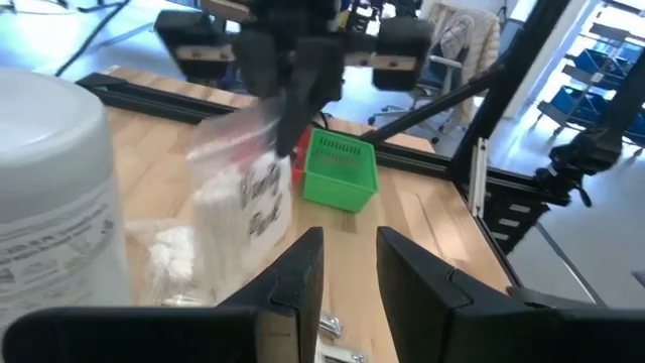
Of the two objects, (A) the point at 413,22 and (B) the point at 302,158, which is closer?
(A) the point at 413,22

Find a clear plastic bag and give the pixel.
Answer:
[247,187]

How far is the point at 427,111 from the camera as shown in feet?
1.962

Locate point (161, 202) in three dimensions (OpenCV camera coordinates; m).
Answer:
(-0.214, 0.023, 0.427)

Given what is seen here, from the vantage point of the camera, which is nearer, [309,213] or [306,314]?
[306,314]

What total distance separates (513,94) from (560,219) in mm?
2395

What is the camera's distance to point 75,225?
16.1cm

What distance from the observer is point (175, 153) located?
52.1 centimetres

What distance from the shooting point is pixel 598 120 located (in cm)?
64.5

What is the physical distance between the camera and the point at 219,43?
22.8 centimetres

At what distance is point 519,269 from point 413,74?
200.8 cm

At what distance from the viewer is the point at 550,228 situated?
7.492 ft

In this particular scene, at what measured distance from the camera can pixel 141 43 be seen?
124.05 inches

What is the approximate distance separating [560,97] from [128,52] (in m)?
4.618

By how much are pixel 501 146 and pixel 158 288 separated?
3.476 meters

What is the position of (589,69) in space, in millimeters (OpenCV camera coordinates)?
(2944, -1287, 3592)

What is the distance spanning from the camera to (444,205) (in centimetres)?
60.2
